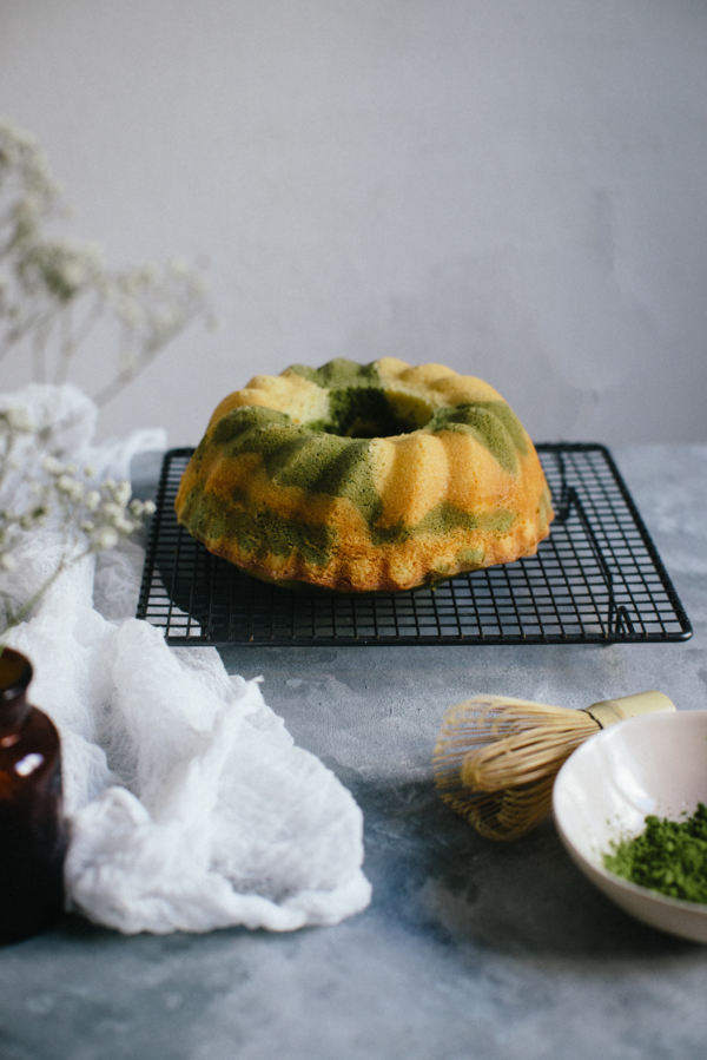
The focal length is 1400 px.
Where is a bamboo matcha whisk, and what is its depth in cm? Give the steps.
Position in the image: (517, 756)
Endpoints: (440, 791), (661, 692)
Apparent span = sqrt((661 - 440)^2 + (791 - 692)^2) = 242 px
Real span ≈ 11.4 cm
Depth = focal length * real span / apparent span = 1400 * 11.4 / 242 = 66.0 cm
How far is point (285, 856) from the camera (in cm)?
62.1
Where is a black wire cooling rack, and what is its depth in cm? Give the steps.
Position in the image: (462, 608)
Endpoints: (141, 599), (665, 571)
Apparent span = sqrt((665 - 141)^2 + (599 - 571)^2) = 525 px
Real span ≈ 30.1 cm
Depth = focal length * real span / apparent span = 1400 * 30.1 / 525 = 80.3 cm
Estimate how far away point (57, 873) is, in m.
0.602
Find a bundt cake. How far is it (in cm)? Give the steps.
Position in the image: (367, 478)
Endpoints: (183, 478), (543, 478)
Apparent span = 543 - 183 = 360 px
Real span ≈ 20.0 cm
Depth = focal length * real span / apparent span = 1400 * 20.0 / 360 = 77.8 cm
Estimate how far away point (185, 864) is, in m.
0.604
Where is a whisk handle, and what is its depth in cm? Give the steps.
Position in the image: (628, 708)
Endpoints: (588, 713), (671, 699)
Apparent span = sqrt((671 - 588)^2 + (713 - 699)^2) = 84 px
Real span ≈ 4.0 cm
Depth = focal length * real span / apparent span = 1400 * 4.0 / 84 = 66.7 cm
